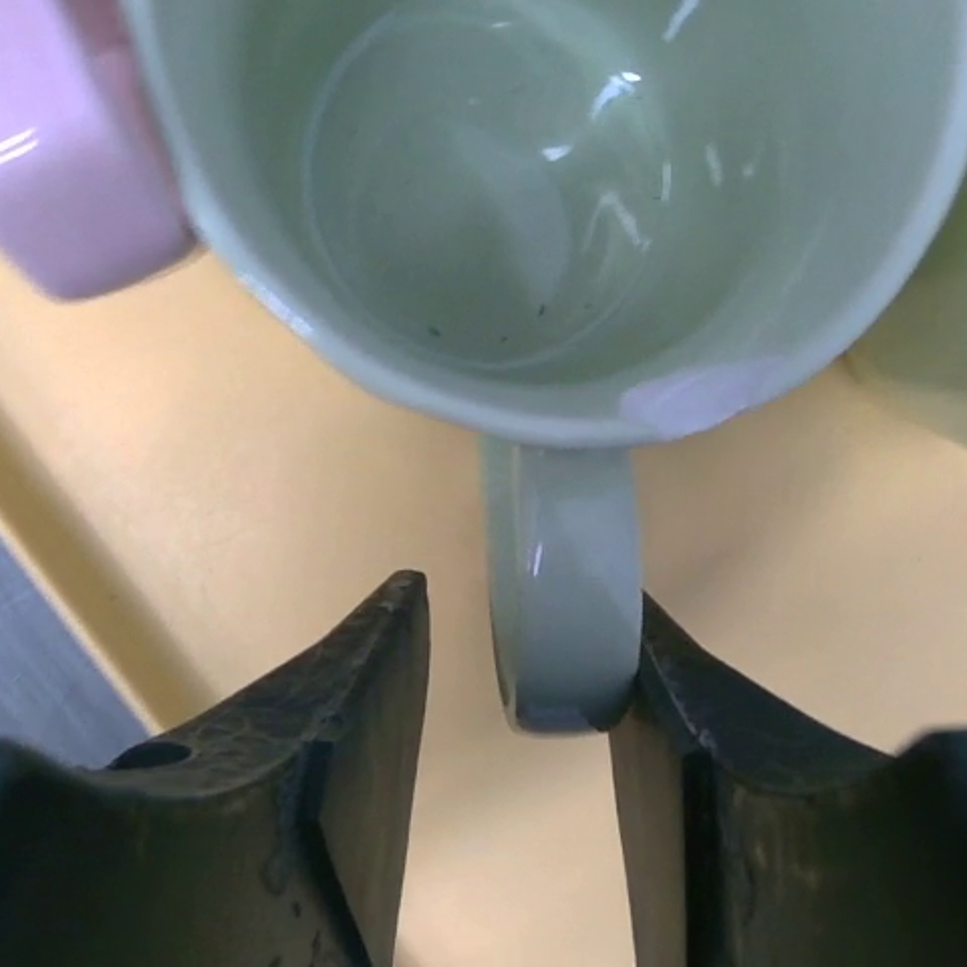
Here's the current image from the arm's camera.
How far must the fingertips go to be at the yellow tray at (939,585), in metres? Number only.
0.105
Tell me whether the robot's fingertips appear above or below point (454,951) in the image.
above
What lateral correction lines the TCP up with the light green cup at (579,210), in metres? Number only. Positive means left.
-0.012
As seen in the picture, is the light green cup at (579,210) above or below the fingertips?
above
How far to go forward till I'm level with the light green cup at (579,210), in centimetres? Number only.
5.8
